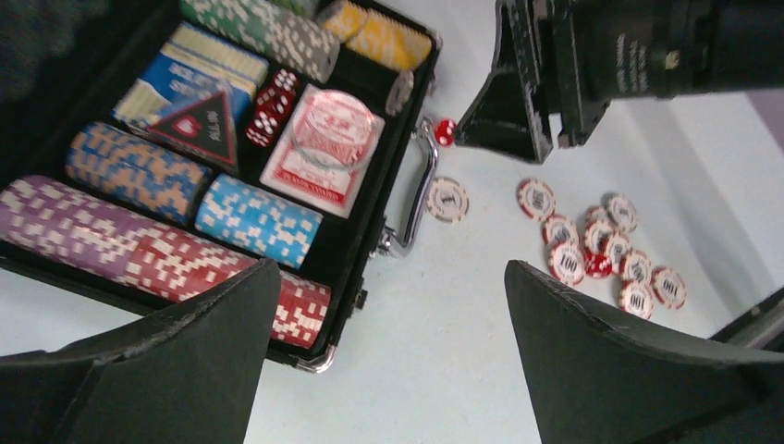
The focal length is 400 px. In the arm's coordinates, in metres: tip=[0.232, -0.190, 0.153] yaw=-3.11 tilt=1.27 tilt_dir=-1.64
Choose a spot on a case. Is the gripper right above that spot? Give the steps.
Case: pixel (85, 80)
Spot straight below the gripper: (337, 311)
Offset right in the image ~ -0.162 m
Offset up in the image ~ 0.130 m
Image right, in the arm's axes = (cos(yaw), sin(yaw)) = (cos(-3.11), sin(-3.11)) = (-1.000, -0.032)
Image up, in the arm's axes = (-sin(yaw), cos(yaw)) = (0.032, -1.000)
Move = offset right * image right + offset up * image up = -0.162 * (-1.000, -0.032) + 0.130 * (0.032, -1.000) = (0.166, -0.125) m
New position = tip + move = (0.232, -0.190) + (0.166, -0.125) = (0.398, -0.315) m
Distance to move = sqrt(0.166**2 + (-0.125)**2) = 0.208 m
Lined up (within 0.02 m)? 0.208 >= 0.02, so no
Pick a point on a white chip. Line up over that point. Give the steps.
White chip: pixel (534, 193)
Spot straight below the gripper: (337, 311)
Offset right in the image ~ 0.185 m
Offset up in the image ~ 0.121 m
Image right, in the arm's axes = (cos(yaw), sin(yaw)) = (cos(-3.11), sin(-3.11)) = (-1.000, -0.032)
Image up, in the arm's axes = (-sin(yaw), cos(yaw)) = (0.032, -1.000)
Move = offset right * image right + offset up * image up = 0.185 * (-1.000, -0.032) + 0.121 * (0.032, -1.000) = (-0.181, -0.127) m
New position = tip + move = (0.232, -0.190) + (-0.181, -0.127) = (0.051, -0.317) m
Distance to move = sqrt((-0.181)**2 + (-0.127)**2) = 0.221 m
Lined up already (within 0.02 m)? 0.221 >= 0.02, so no
